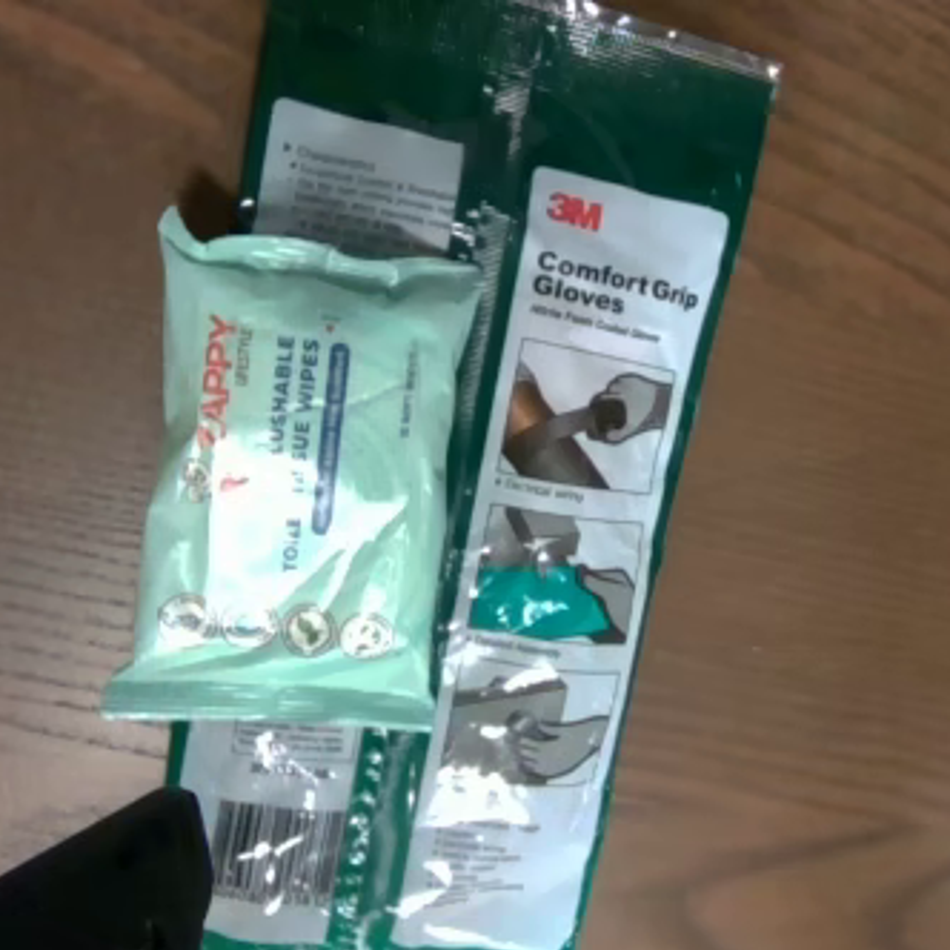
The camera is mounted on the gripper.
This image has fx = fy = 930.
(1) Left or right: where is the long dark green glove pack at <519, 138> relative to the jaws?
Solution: Left, as far as I can tell.
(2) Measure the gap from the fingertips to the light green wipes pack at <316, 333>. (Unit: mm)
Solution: Looks like 165 mm.
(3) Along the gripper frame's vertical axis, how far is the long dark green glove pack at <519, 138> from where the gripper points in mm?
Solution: That's 54 mm up, gripper frame.
